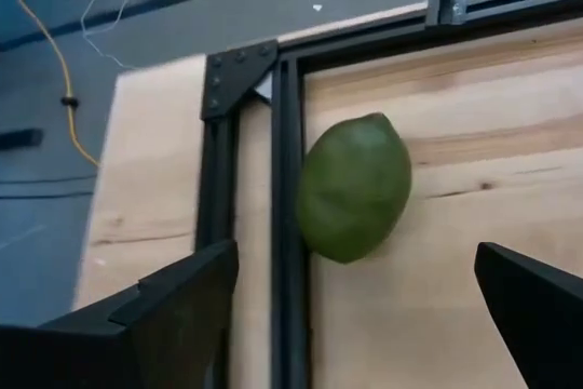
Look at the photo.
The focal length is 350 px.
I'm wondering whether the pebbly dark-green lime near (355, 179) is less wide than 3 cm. No
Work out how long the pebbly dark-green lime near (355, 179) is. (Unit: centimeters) Around 8.8 cm, longest side.
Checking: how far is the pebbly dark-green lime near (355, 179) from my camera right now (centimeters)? Its depth is about 18.7 cm.
